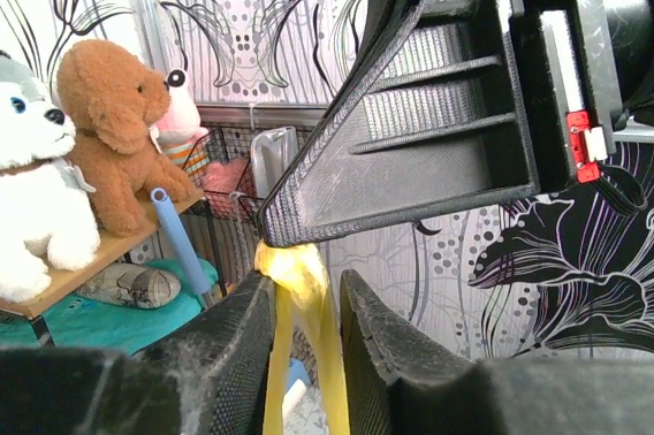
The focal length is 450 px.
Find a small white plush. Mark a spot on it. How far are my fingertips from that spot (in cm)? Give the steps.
Where the fingertips would meet: pixel (306, 274), depth ≈ 15.0 cm
Small white plush: pixel (16, 203), depth ≈ 43.6 cm
Forward = object depth - fingertip depth = 43.6 - 15.0 = 28.6 cm
Right of the fingertips ≈ -28.8 cm
Down from the fingertips ≈ -4.0 cm
Straight-line distance = sqrt(forward^2 + right^2 + down^2) = sqrt(28.6^2 + (-28.8)^2 + (-4.0)^2) = 40.8 cm
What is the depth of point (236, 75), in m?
0.763
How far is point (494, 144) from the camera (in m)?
0.133
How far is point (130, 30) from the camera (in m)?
0.755
